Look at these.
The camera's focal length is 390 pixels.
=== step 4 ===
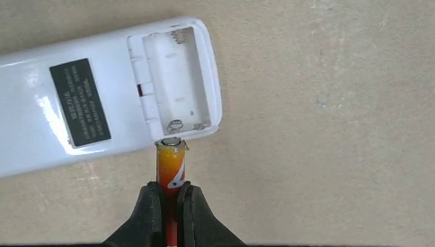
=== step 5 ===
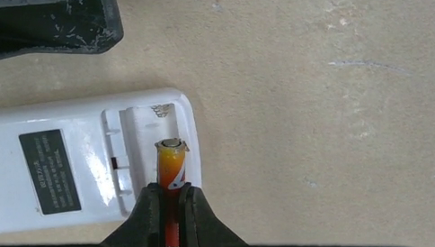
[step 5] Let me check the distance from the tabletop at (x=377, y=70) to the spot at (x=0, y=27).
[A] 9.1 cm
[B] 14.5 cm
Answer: [B] 14.5 cm
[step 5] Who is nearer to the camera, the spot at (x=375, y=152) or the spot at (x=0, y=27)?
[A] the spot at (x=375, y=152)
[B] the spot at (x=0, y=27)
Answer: [B] the spot at (x=0, y=27)
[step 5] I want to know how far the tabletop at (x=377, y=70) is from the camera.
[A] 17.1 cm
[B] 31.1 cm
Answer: [A] 17.1 cm
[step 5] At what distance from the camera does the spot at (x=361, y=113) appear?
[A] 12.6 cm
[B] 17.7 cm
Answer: [B] 17.7 cm
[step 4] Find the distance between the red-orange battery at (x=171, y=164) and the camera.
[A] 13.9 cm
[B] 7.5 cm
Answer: [A] 13.9 cm
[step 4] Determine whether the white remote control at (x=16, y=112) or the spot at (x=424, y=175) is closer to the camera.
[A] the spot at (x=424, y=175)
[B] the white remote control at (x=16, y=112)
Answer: [B] the white remote control at (x=16, y=112)
